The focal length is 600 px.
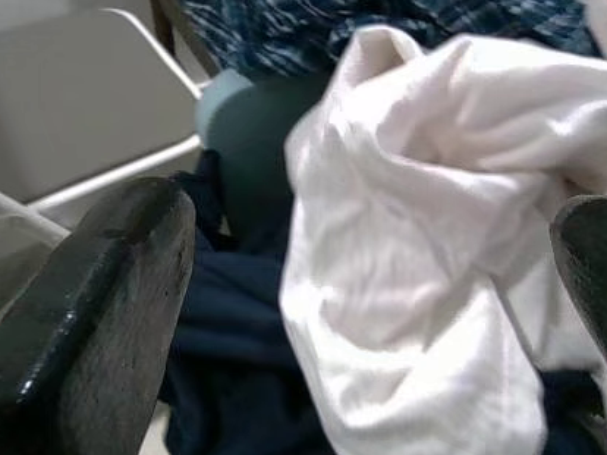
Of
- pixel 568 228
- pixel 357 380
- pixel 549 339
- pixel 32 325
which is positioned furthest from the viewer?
pixel 549 339

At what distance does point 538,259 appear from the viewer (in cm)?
23.9

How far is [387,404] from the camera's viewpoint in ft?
0.653

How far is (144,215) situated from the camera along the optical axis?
0.273 ft

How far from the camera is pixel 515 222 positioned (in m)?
0.225

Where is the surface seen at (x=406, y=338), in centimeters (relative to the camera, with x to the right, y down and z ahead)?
(3.7, 3.9, 21.2)

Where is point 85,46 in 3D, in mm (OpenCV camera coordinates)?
(-305, -255, 853)

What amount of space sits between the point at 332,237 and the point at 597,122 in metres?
0.107

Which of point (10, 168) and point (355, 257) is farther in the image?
point (10, 168)

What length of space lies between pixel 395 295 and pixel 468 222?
3.7 centimetres

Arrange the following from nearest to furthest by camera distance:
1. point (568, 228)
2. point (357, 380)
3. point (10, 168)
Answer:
point (568, 228) → point (357, 380) → point (10, 168)

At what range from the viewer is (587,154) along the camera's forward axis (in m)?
0.218

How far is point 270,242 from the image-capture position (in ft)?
0.983

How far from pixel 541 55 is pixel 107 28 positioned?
2.609 feet

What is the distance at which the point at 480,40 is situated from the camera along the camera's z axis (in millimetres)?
222

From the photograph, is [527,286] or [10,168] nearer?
[527,286]

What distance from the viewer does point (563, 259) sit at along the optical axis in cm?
10.2

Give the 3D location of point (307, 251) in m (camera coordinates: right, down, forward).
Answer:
(0.002, 0.009, 0.223)

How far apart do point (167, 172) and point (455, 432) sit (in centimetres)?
54.9

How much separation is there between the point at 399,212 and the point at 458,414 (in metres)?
0.071

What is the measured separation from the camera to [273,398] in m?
0.239

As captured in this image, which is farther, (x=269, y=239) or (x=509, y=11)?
(x=269, y=239)

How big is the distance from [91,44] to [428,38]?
70.1 centimetres
